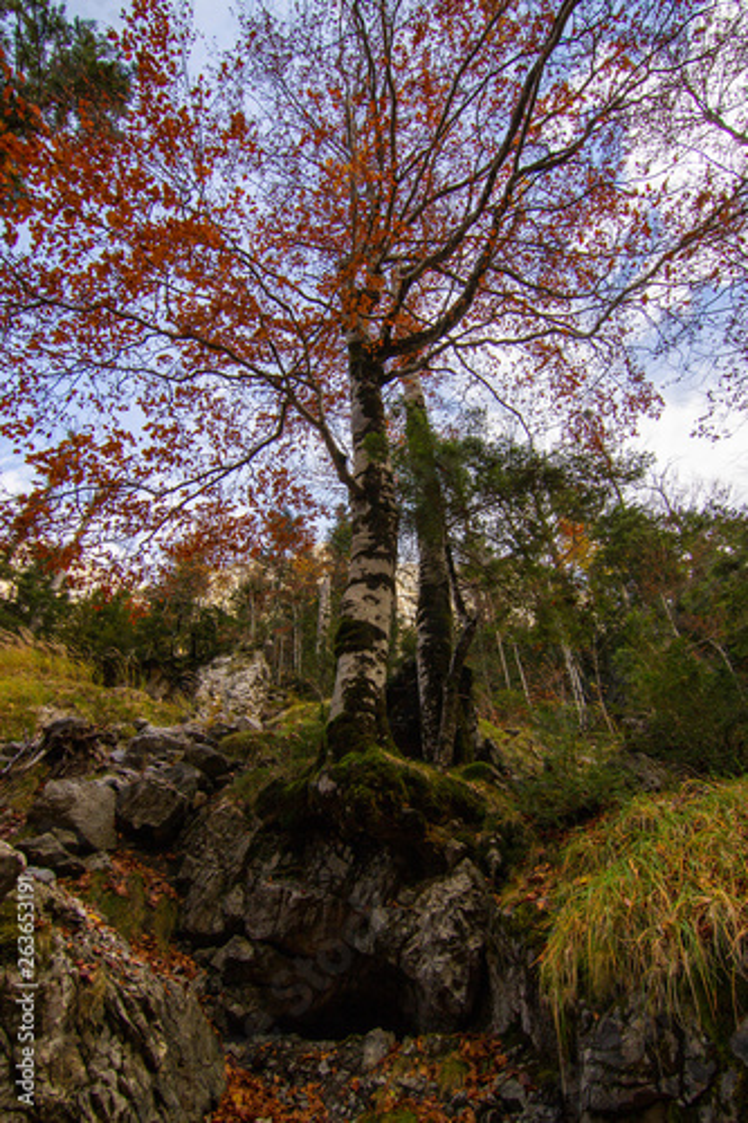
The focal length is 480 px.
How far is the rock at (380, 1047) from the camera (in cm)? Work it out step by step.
Edge pixels: (381, 1029), (366, 1072)
Actual span ~ 27.7 cm
Span in the image = sqrt((381 - 366)**2 + (1072 - 1029)**2) = 46 px
Depth = focal length * actual span / span in the image = 480 * 27.7 / 46 = 289.0 cm
